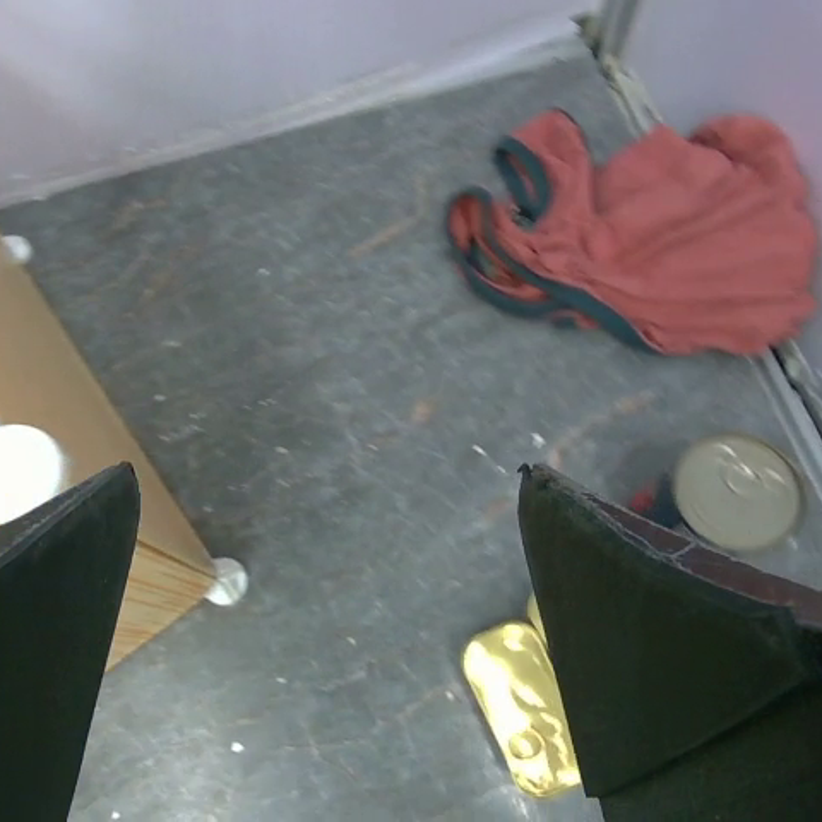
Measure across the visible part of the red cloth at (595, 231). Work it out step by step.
Real span: about 28.1 cm
Opposite edges: (449, 229), (815, 236)
Span in the image = sqrt((815 - 449)^2 + (236 - 229)^2) = 366 px
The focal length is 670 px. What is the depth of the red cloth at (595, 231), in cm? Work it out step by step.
Distance from the camera = focal length * real span / span in the image = 670 * 28.1 / 366 = 51.4 cm
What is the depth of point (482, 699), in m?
0.430
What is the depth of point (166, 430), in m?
0.579
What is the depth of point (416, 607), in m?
0.501
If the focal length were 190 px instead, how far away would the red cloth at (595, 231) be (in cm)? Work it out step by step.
Distance from the camera = focal length * real span / span in the image = 190 * 28.1 / 366 = 14.6 cm
